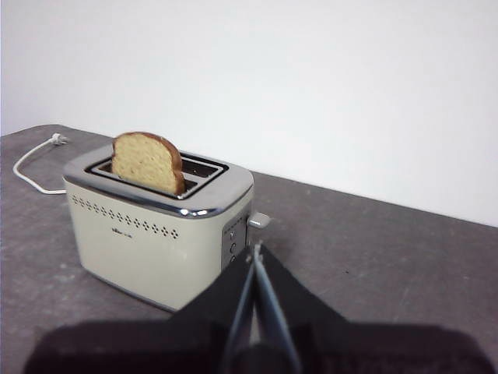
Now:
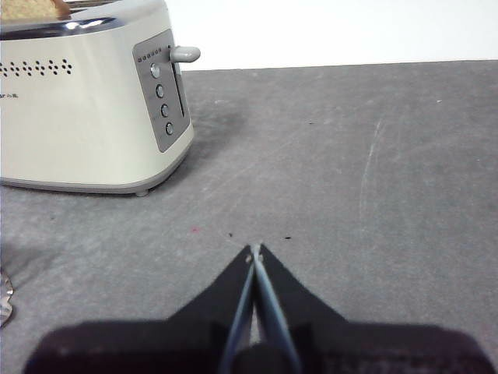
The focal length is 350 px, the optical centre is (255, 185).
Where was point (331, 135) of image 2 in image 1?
[361, 294]
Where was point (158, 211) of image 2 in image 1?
hidden
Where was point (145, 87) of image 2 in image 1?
[223, 249]
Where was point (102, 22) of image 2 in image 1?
[207, 212]
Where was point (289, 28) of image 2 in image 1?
[347, 162]
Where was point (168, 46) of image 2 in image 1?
[247, 214]
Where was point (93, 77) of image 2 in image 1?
[191, 245]
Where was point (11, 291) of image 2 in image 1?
out of view
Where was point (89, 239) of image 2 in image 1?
hidden
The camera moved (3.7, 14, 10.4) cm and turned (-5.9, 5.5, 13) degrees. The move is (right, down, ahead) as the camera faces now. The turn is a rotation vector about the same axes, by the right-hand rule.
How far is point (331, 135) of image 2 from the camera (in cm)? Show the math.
Same point in image 1: (361, 294)
Lens distortion: small
Corrected for the turn = (361, 294) rotated by (5.9, -5.5, -13) degrees = (340, 232)
Disparity in y = 232 − 135 = 97 px
Pixels from centre = 232 − 185 = 47 px
Depth = (focal length × move down − pixels from centre × move ahead) / disparity = (350 × 14 − 47 × 10.4) / 97 = (4900 − 488.8) / 97 = 4411.2 / 97 = 45.5 cm
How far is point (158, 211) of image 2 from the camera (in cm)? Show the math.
Same point in image 1: hidden, so can't triangulate
Depth by eye ≈ 35.9 cm
